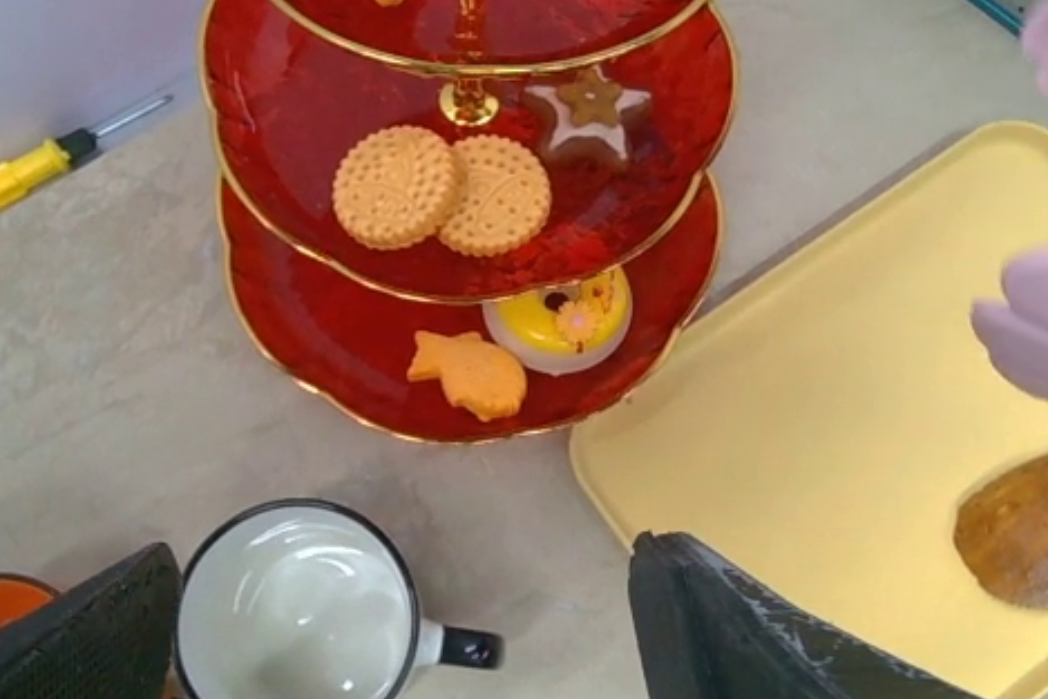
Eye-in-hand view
> Suppose the tan biscuit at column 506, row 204 and the white mug swapped spots. In the image, which side of the white mug would the tan biscuit then be on: right or left?
left
> Is it untrue that the tan biscuit is not left of the white mug?
no
> If the photo is trimmed a little at a time from the bottom, which of the white mug or the tan biscuit gets cut off first?
the white mug
> Hit the yellow tray at column 821, row 423 from its right side, as seen in the image: would it move toward the picture's middle?
yes
